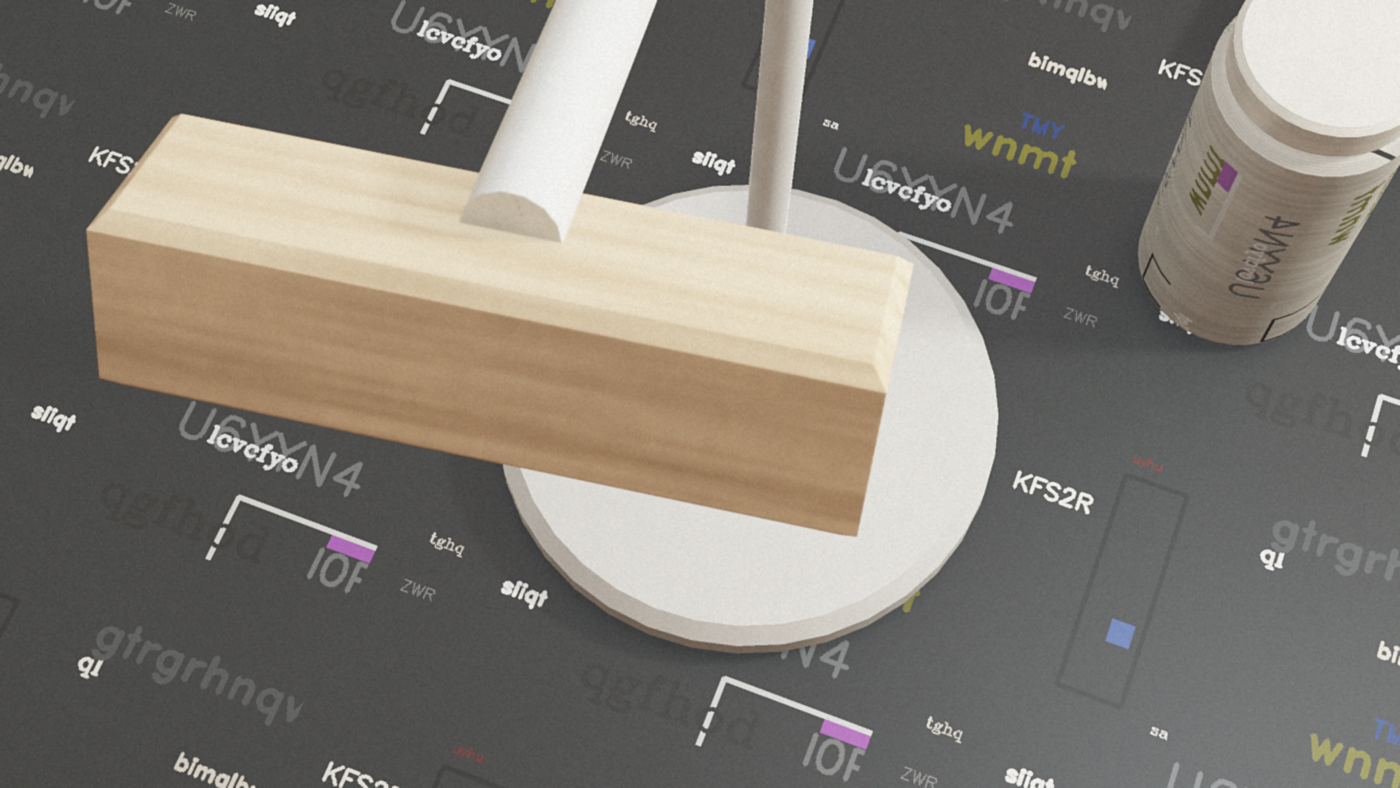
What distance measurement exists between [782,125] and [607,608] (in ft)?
0.589

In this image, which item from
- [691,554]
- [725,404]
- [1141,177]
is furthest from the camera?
[1141,177]

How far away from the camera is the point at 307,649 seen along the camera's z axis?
2.255 ft

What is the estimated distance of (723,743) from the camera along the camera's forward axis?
2.215 feet

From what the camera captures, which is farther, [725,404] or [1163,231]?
[1163,231]

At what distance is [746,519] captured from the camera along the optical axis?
0.686 meters

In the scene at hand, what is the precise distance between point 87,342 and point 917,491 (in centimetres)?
28.4

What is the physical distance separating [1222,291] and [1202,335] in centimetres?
3.3

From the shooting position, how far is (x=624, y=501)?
68.8 cm

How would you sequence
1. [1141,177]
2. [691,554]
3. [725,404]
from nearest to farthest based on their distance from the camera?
[725,404] → [691,554] → [1141,177]

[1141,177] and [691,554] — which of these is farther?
[1141,177]

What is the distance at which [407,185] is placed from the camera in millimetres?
249

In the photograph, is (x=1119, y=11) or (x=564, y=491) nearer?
(x=564, y=491)

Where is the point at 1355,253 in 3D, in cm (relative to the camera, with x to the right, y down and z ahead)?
(22.6, -4.8, 74.4)

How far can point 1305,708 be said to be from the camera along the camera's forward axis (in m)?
0.680

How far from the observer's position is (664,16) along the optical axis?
0.783 metres

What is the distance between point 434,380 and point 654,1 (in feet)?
0.210

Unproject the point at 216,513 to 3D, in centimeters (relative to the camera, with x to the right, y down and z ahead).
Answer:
(-15.8, 3.9, 70.6)

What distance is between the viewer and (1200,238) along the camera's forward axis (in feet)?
2.224

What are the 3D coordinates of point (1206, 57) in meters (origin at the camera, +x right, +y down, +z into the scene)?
(0.182, -0.121, 0.776)

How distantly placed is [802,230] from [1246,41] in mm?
172

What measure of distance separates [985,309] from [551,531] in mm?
169

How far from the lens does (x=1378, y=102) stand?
1.987 ft
